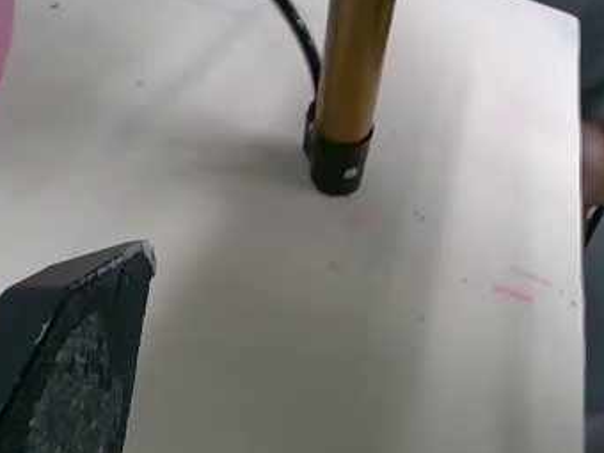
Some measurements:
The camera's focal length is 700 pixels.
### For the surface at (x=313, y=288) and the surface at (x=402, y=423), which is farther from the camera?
the surface at (x=313, y=288)

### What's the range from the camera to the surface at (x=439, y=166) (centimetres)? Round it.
about 41 cm

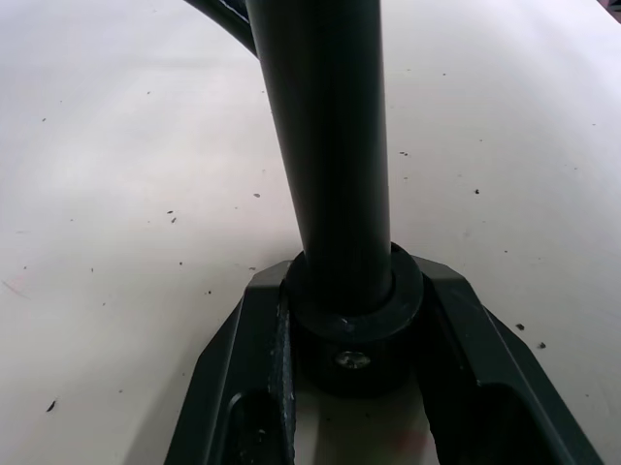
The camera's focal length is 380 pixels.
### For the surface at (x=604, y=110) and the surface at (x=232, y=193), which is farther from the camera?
the surface at (x=604, y=110)

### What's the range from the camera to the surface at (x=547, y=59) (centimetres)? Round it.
about 19 cm

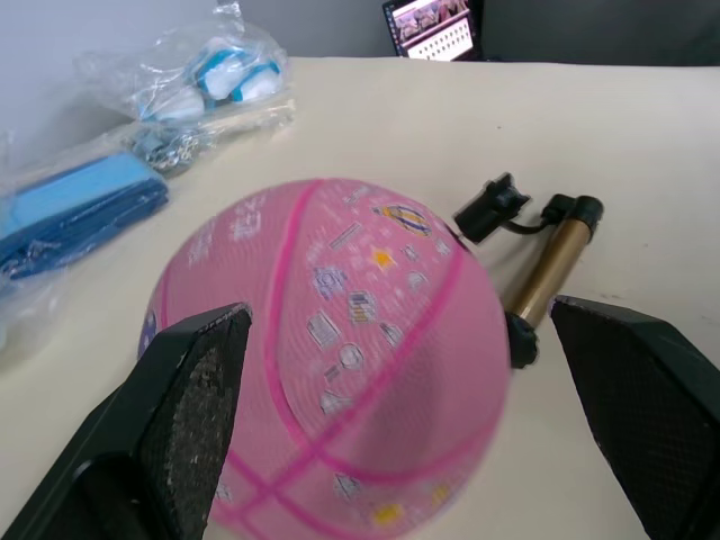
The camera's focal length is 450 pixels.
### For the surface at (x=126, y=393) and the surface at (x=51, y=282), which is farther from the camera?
the surface at (x=51, y=282)

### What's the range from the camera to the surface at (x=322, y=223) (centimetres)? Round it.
about 16 cm

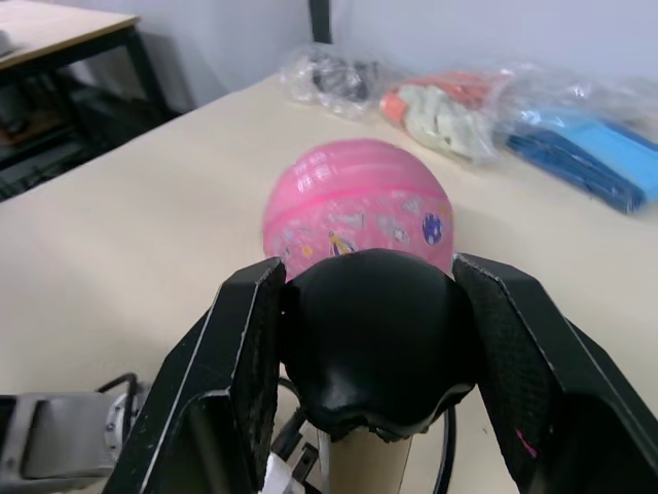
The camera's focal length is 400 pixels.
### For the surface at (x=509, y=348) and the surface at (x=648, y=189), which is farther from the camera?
the surface at (x=648, y=189)

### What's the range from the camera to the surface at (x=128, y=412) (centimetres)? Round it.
about 27 cm

